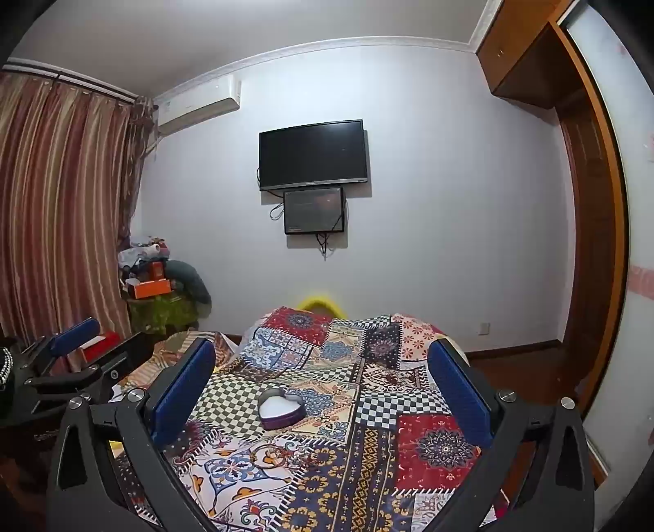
Q: Tell me which of the spot at pixel x=236, y=280 and the spot at pixel x=407, y=204 sits nearer to the lens.
A: spot at pixel x=407, y=204
Q: Tell me which of the spot at pixel x=424, y=433 and the spot at pixel x=492, y=144 sits nearer to the lens.
A: spot at pixel x=424, y=433
Q: How far off is the spot at pixel x=310, y=110 from whoever took this picture in centimetres? No need to be exact. Just the number.
A: 153
Q: In the actual world, the spot at pixel x=342, y=262 is how far from the spot at pixel x=236, y=280 in centimetres? No need to be exact. Just the number.
A: 80
Q: How far into the scene is the spot at pixel x=342, y=262, counting from the camera in centimetres? No need to be exact. Just the number.
A: 165
